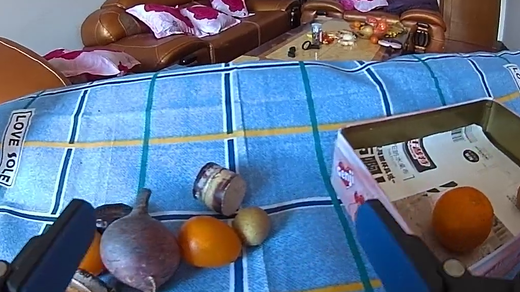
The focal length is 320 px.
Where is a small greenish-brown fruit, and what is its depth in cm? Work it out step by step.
Location: (252, 223)
Endpoints: (240, 237), (265, 211)
Span in the image = sqrt((265 - 240)**2 + (237 - 211)**2) = 36 px
Actual span ~ 2.3 cm
Depth = focal length * actual span / span in the image = 320 * 2.3 / 36 = 20.4 cm
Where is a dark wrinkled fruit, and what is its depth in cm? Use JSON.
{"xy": [137, 249], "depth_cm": 15.6}
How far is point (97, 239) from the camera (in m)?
0.179
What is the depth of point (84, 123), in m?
0.297
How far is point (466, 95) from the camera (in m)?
0.281
